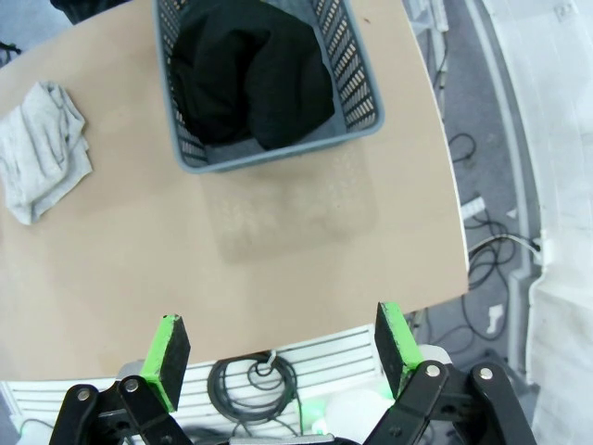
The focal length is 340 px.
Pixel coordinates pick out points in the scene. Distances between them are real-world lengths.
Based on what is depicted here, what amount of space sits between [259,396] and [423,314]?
1028 millimetres

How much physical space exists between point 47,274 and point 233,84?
1.402 feet

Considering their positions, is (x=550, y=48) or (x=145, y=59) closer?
(x=145, y=59)

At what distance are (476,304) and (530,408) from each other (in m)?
0.787

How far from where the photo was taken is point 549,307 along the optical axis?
4.131 ft

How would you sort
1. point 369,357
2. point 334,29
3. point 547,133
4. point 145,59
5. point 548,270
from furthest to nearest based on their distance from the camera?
point 548,270 → point 547,133 → point 369,357 → point 145,59 → point 334,29

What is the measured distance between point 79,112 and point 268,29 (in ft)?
1.156

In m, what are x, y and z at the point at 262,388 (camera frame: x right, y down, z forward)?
(-0.067, 0.313, 0.622)

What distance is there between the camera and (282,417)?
64.0 cm

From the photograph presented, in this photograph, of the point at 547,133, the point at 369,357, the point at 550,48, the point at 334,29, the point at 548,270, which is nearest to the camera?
the point at 334,29

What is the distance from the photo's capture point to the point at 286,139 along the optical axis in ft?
1.182

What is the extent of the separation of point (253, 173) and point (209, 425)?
0.543m

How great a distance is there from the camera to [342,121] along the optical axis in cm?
45.4

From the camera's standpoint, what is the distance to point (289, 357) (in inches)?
24.68

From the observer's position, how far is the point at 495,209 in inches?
55.19

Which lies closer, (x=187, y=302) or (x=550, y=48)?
(x=187, y=302)

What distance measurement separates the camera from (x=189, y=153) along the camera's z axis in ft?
1.168

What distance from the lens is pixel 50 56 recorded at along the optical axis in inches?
16.19

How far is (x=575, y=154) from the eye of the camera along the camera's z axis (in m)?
1.037

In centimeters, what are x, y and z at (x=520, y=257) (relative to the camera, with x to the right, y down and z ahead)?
(112.3, 12.8, 143.3)

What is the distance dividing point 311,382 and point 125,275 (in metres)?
0.412

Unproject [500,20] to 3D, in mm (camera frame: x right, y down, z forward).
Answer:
(1005, -1035, 1203)

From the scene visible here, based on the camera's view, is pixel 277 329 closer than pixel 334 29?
No
